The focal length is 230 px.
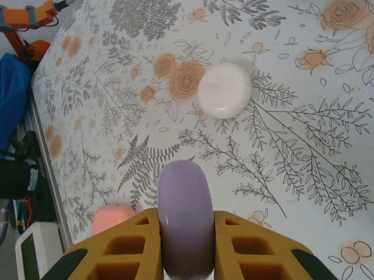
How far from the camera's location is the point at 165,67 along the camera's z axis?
267 millimetres

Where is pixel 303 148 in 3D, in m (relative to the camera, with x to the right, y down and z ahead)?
(0.085, 0.007, 0.166)

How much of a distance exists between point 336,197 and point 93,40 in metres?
0.396

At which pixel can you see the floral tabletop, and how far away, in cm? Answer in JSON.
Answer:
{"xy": [303, 163], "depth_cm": 16.5}

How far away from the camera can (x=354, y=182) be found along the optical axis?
14.6 cm

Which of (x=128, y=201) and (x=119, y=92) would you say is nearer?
(x=128, y=201)

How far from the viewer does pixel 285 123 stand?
0.178 metres

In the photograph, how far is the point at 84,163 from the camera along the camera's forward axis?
1.055 ft

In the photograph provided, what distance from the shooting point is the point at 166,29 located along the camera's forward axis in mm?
279

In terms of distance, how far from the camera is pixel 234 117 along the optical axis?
20.4cm

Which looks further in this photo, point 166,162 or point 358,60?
point 166,162

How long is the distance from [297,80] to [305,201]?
0.091 m

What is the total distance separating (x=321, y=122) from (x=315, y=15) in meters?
0.088

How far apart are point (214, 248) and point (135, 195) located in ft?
0.620

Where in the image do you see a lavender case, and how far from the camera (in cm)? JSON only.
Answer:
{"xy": [181, 193], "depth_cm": 8.1}

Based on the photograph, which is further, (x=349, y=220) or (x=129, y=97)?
(x=129, y=97)

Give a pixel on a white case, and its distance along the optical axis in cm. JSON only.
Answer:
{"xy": [224, 90], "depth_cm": 19.1}

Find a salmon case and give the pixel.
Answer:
[114,219]

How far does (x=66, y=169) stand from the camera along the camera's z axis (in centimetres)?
34.6

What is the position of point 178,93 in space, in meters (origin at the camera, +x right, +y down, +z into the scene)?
(-0.010, -0.049, 0.247)

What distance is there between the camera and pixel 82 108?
356 millimetres
